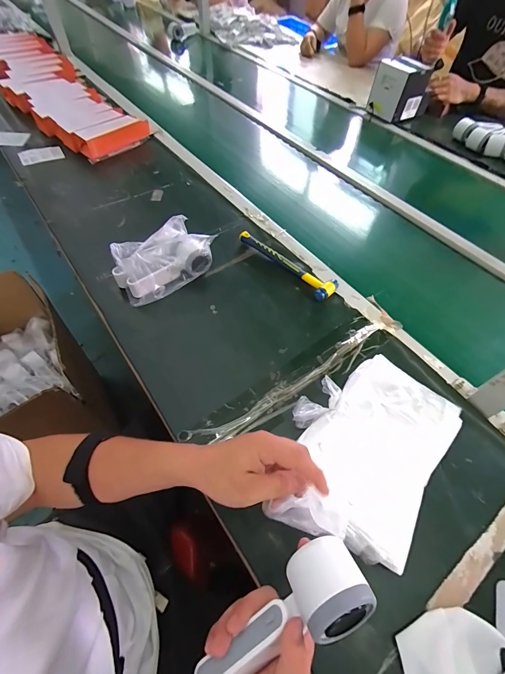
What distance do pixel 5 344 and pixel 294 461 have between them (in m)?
0.968

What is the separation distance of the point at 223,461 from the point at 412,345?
0.426 metres

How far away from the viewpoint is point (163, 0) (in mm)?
1933

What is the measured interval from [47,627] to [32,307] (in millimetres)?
885

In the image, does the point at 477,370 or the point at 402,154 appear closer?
the point at 477,370

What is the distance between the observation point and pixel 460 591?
1.238 ft

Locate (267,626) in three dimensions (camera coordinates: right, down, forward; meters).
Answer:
(0.013, 0.237, 0.259)

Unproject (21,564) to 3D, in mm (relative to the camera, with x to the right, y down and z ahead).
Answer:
(-230, 226, 315)

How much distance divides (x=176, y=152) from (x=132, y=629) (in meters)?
1.104

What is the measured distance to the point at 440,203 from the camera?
1.673m

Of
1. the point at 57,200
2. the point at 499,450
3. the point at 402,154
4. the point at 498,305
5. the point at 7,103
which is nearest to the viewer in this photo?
the point at 499,450

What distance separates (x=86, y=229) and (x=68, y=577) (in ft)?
2.240

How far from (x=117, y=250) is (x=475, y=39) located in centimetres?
155.7

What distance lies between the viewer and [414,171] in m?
1.507

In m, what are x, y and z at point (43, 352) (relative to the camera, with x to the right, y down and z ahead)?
(-0.567, 0.042, 0.856)

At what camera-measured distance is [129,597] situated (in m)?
0.439

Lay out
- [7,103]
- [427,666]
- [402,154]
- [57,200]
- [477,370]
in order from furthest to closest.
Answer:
1. [402,154]
2. [7,103]
3. [57,200]
4. [477,370]
5. [427,666]

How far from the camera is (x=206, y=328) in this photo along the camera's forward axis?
1.932 ft

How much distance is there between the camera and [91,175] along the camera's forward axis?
85.8cm

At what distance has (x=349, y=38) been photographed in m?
1.386

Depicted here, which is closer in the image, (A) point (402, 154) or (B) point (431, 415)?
(B) point (431, 415)

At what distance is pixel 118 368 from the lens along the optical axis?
139.3 cm

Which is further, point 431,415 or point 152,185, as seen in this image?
point 152,185
